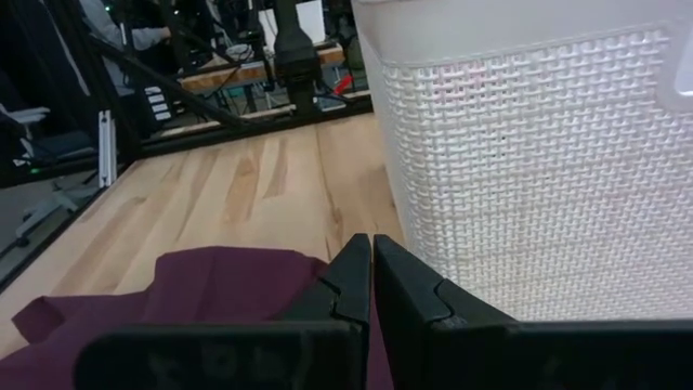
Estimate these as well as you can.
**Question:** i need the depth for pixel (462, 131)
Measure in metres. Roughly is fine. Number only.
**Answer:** 0.14

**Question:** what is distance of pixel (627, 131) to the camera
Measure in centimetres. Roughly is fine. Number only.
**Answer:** 14

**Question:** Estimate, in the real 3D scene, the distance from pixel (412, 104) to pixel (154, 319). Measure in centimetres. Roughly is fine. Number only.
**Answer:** 22

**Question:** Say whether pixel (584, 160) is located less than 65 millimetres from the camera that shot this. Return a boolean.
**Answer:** false

